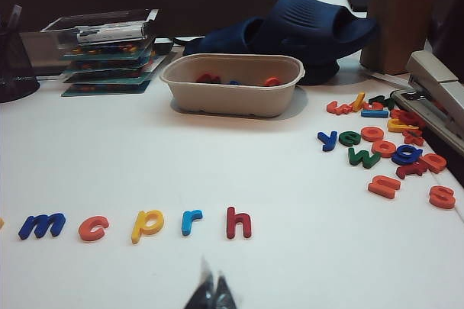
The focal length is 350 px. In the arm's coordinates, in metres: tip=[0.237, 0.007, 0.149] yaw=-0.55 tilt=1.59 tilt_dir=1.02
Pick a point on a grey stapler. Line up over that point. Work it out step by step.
Grey stapler: pixel (448, 104)
Spot straight below the gripper: below the picture
Error right in the picture ~ 0.215 m
Error up in the picture ~ 0.287 m
Picture right, in the arm's axes = (cos(yaw), sin(yaw)) = (cos(-0.55), sin(-0.55)) = (0.853, -0.523)
Picture up, in the arm's axes = (-sin(yaw), cos(yaw)) = (0.523, 0.853)
Move = error right * picture right + error up * picture up = 0.215 * (0.853, -0.523) + 0.287 * (0.523, 0.853) = (0.333, 0.132) m
Target = tip + move = (0.237, 0.007) + (0.333, 0.132) = (0.570, 0.139) m
Distance to move = sqrt(0.333**2 + 0.132**2) = 0.358 m
Already lined up (within 0.02 m)? 0.358 >= 0.02, so no
